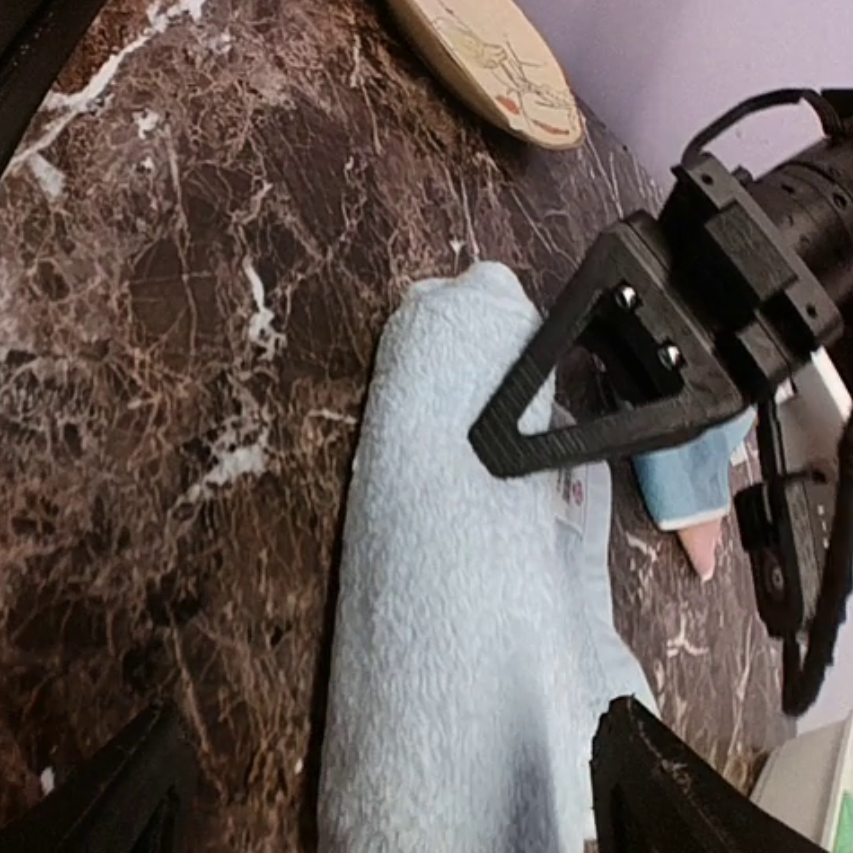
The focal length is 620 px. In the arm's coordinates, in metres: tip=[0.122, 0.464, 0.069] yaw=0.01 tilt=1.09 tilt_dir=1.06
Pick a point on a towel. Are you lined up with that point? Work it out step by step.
Towel: at (482, 659)
Going straight down, the gripper lands at: (226, 716)
Gap right in the image ≈ 0.051 m
Gap up in the image ≈ 0.014 m
Image right, in the arm's axes = (cos(yaw), sin(yaw)) = (cos(0.01), sin(0.01)) = (1.000, 0.010)
Image up, in the arm's axes = (-sin(yaw), cos(yaw)) = (-0.010, 1.000)
Move = gap right × image right + gap up × image up = 0.051 × (1.000, 0.010) + 0.014 × (-0.010, 1.000) = (0.051, 0.015) m
Target = tip + move = (0.122, 0.464) + (0.051, 0.015) = (0.173, 0.479) m
Length of the move = √(0.051² + 0.015²) = 0.053 m
Lined up (within 0.02 m)? 0.053 ≥ 0.02, so no
